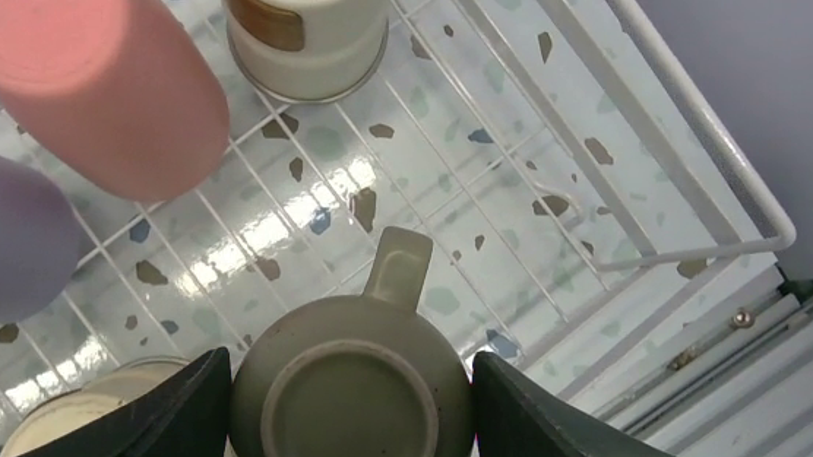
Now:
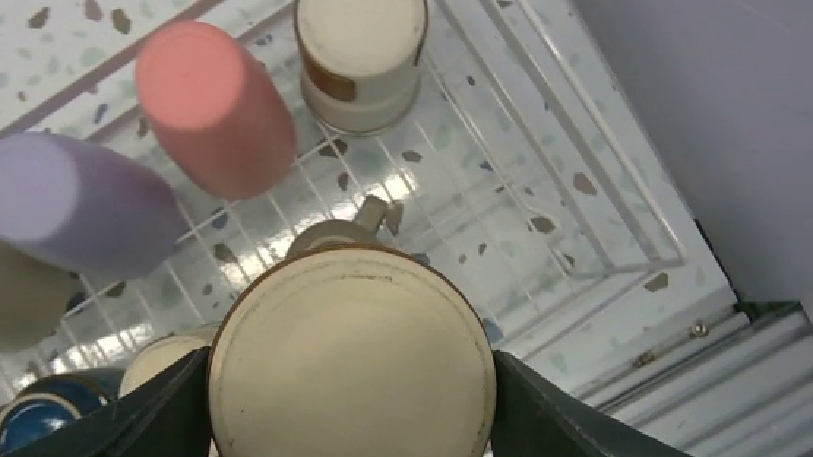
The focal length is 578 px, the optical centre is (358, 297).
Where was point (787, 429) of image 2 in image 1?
out of view
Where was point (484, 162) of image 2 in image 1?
[474, 132]
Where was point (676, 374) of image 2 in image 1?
[722, 376]
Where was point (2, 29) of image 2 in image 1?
out of view
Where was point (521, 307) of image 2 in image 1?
[533, 310]
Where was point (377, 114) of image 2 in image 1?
[337, 70]
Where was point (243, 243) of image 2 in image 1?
[169, 258]
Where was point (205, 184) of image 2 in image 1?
[103, 183]
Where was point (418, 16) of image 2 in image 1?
out of view
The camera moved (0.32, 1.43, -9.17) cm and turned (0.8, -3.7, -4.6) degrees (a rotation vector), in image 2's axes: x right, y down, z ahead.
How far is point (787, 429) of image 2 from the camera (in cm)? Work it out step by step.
Match in image 1: out of view, so can't triangulate
Depth ≈ 40.5 cm
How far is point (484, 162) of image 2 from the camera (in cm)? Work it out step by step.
Match in image 1: (474, 132)
Lens distortion: small
With the camera's turn undone = (474, 132) rotated by (-0.8, 3.7, 4.6) degrees = (526, 150)
Parallax in x = 526 - 484 = 42 px
Pixels from centre = 526 - 358 = 168 px
Depth = (focal length · move right - pixels from centre · move ahead) / parallax = (578 · 0.32 - 168 · (-9.17)) / 42 = (184.96 - (-1540.56)) / 42 = 1725.52 / 42 = 41.1 cm
